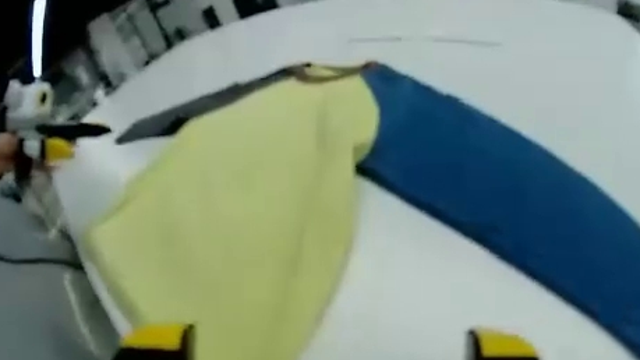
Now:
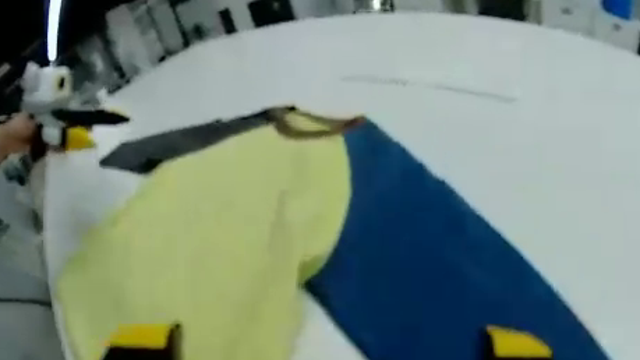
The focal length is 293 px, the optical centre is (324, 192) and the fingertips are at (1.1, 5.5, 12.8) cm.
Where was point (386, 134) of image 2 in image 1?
[396, 71]
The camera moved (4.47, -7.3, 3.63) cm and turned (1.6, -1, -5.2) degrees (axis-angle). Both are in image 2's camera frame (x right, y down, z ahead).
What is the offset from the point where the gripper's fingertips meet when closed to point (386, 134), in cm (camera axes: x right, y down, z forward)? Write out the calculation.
Same point in image 1: (396, 71)
Lens distortion: too large to triangulate
Depth by eye: about 30.6 cm
Right of the camera: about 6.7 cm
Down from the camera: about -6.2 cm
Offset = (right, down, depth) - fingertips = (6.7, -6.2, 30.6) - (1.1, 5.5, 12.8) = (5.6, -11.7, 17.8) cm
Would closing now pinch that exact spot? no
